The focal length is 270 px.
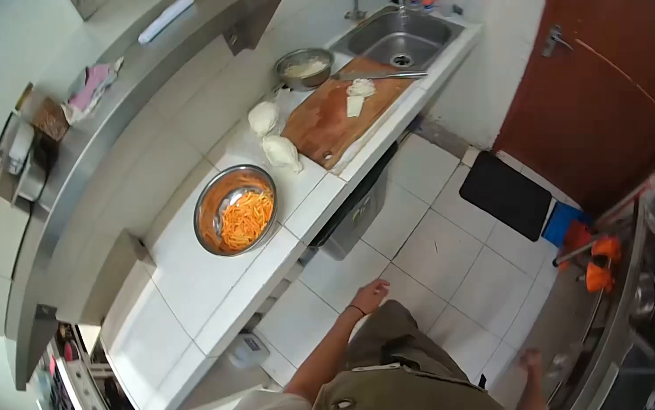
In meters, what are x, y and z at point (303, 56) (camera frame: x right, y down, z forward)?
(-0.088, -0.504, 0.818)

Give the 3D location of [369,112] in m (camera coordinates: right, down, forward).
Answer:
(0.115, -0.260, 0.720)

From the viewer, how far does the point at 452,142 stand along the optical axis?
163.8cm

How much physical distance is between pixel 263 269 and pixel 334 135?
0.385 meters

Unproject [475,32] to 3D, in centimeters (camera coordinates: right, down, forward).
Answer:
(57.9, -70.1, 80.2)

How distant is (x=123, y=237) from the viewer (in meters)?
0.626

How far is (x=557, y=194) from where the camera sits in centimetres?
133.3

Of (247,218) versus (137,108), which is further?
(247,218)

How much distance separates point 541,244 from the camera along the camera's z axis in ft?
4.114

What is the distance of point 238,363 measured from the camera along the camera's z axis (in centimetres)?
106.9

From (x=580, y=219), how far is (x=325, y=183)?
1.704 m

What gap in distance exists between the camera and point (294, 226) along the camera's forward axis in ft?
2.127

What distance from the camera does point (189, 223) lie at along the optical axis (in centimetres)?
61.6

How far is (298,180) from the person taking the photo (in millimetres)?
689

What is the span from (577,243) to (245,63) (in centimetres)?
190.6

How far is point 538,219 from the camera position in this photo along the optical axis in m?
1.330

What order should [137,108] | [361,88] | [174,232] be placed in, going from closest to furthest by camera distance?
[137,108], [174,232], [361,88]

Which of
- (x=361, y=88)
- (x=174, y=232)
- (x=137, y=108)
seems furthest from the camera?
(x=361, y=88)

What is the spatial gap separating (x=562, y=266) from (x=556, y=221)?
0.290 m

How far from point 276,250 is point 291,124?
351 mm

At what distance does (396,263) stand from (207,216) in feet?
3.490
